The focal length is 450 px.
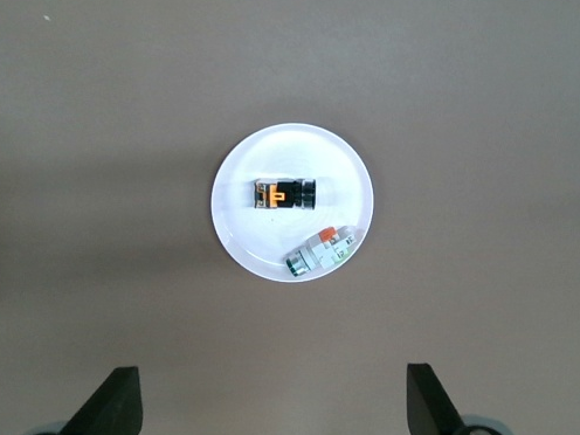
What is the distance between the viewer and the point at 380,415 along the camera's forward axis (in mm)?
612

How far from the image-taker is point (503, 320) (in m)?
0.59

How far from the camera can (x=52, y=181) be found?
0.50 m

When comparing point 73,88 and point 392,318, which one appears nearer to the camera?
point 73,88

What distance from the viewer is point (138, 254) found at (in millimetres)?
532

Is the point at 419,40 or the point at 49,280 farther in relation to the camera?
the point at 49,280

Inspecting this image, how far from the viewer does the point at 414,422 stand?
5.50 inches

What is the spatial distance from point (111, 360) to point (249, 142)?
318mm

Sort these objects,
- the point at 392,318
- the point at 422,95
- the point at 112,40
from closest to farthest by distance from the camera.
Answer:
the point at 112,40
the point at 422,95
the point at 392,318

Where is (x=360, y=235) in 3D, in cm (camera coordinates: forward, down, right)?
(52.9, 2.1, 8.3)

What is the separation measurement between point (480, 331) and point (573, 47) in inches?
14.46

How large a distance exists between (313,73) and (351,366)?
37.0 cm

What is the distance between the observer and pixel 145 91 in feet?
1.60

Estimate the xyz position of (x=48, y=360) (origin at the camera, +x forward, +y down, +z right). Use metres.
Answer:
(0.555, 0.173, -0.292)

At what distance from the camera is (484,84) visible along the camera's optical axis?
1.681ft

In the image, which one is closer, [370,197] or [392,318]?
[370,197]

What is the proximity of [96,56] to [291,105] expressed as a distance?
0.21 metres

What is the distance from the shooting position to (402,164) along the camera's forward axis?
529mm

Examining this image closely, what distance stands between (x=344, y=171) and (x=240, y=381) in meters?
0.30

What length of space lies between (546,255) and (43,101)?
24.56 inches

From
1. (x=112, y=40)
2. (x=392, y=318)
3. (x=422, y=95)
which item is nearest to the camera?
(x=112, y=40)

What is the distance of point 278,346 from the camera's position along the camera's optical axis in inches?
22.62

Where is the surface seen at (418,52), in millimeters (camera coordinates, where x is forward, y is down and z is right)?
(498, -186, 144)
